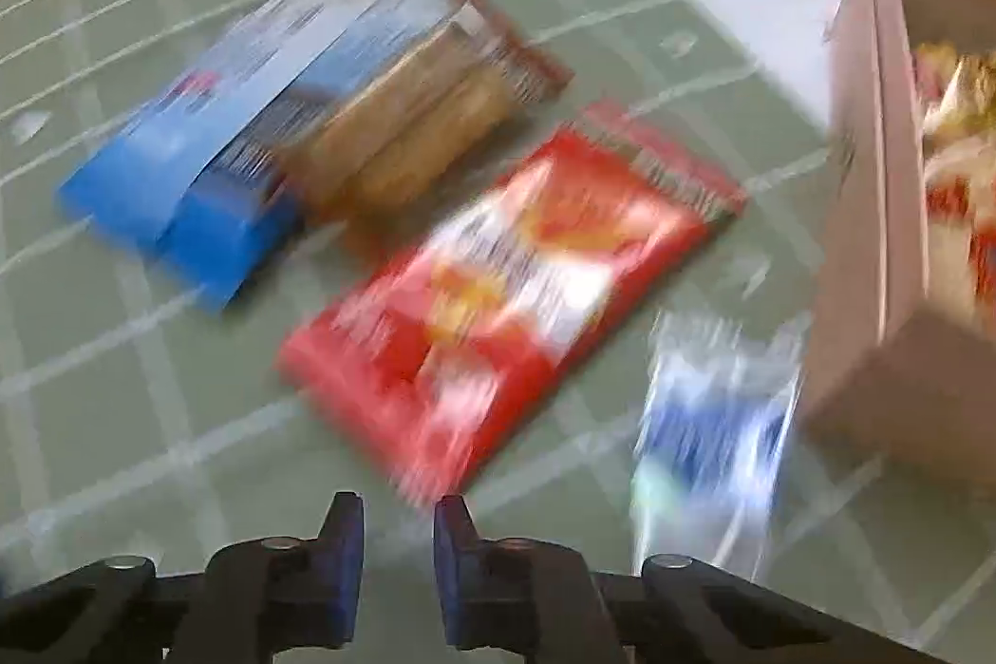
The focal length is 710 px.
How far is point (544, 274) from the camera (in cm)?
19.3
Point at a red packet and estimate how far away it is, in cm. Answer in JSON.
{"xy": [430, 359], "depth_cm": 18.6}
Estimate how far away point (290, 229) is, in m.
0.221
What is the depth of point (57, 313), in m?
0.219
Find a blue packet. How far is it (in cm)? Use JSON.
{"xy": [187, 188], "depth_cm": 21.8}
